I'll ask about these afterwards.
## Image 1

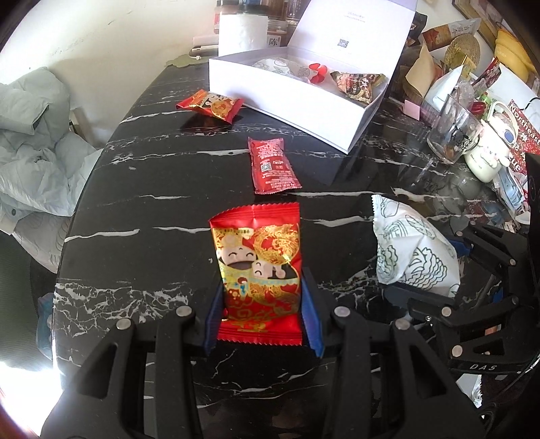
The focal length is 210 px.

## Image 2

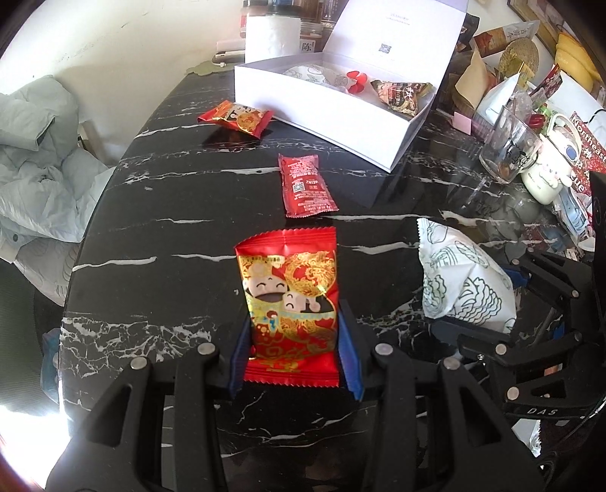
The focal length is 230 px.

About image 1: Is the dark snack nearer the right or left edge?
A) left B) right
B) right
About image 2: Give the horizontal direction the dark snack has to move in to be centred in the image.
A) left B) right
A) left
